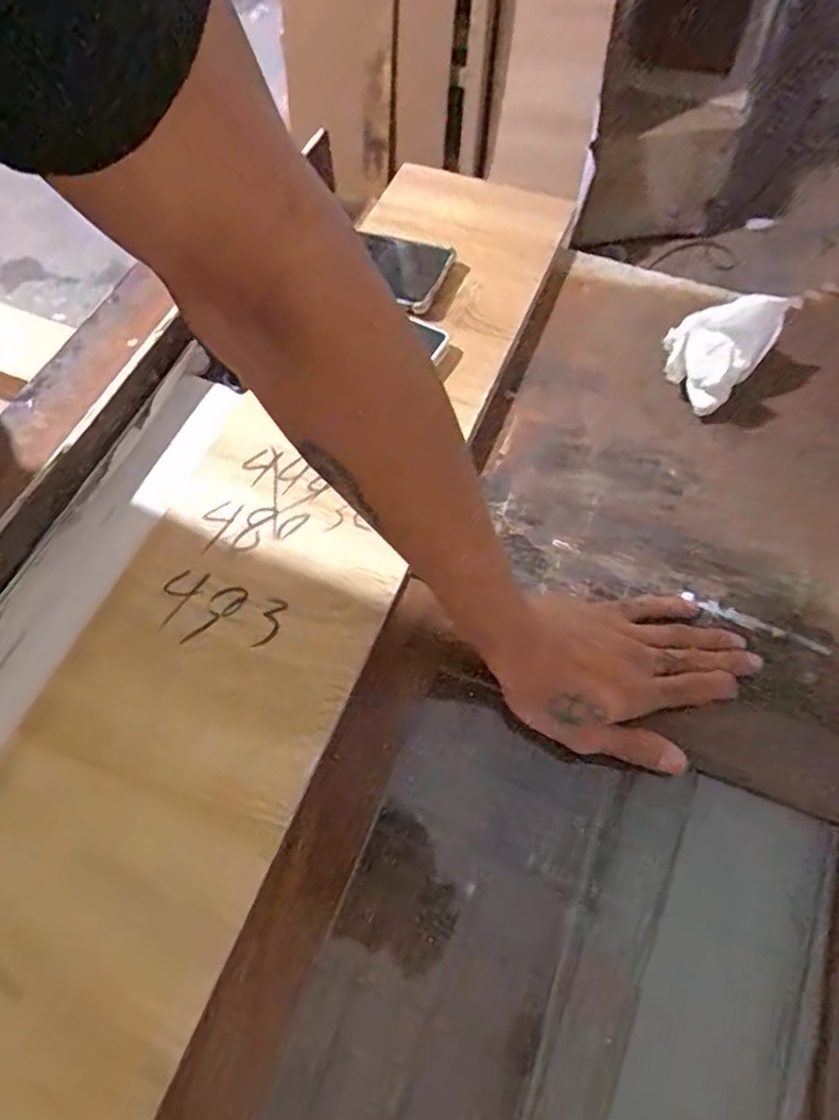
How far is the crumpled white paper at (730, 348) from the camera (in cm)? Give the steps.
Edge pixels: (798, 299), (693, 414)
Physical size ≈ 12.4 cm
Apparent size = √((798 - 693)² + (414 - 299)²) = 156 px
Focal length ≈ 650 px
Distance = focal length · physical size / apparent size = 650 · 12.4 / 156 = 51.7 cm
